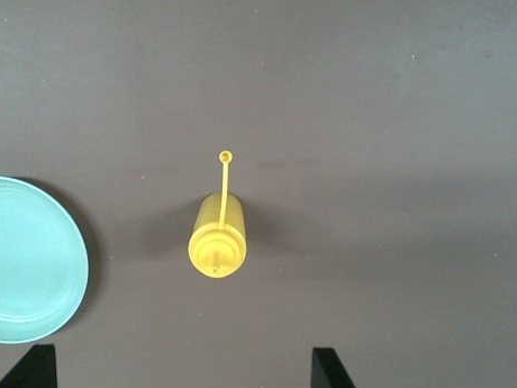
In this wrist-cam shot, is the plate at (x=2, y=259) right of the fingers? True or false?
false
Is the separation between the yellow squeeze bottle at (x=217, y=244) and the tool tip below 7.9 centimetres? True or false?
false
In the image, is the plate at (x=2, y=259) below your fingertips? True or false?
False.
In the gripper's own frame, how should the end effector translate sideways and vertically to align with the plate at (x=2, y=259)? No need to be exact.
Move the gripper 24 centimetres left and 5 centimetres down.
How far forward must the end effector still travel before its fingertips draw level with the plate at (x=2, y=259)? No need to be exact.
Around 34 centimetres to go.
